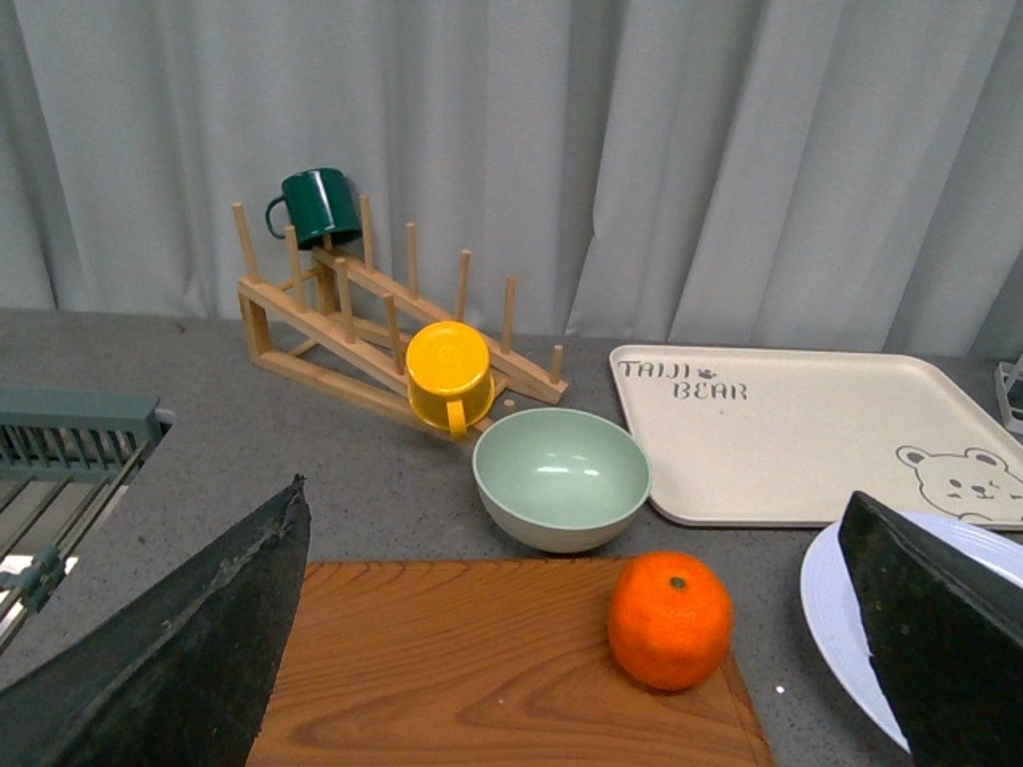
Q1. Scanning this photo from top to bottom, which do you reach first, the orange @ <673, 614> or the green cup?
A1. The green cup.

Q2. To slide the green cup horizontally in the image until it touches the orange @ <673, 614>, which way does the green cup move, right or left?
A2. Right.

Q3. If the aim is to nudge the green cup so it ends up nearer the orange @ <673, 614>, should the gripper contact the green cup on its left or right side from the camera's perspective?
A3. Left.

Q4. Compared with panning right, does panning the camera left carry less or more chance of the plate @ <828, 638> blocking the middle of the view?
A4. Less.

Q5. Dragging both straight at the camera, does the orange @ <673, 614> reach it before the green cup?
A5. Yes.

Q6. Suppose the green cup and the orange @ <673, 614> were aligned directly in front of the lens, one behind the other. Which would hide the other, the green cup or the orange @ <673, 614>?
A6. The orange.

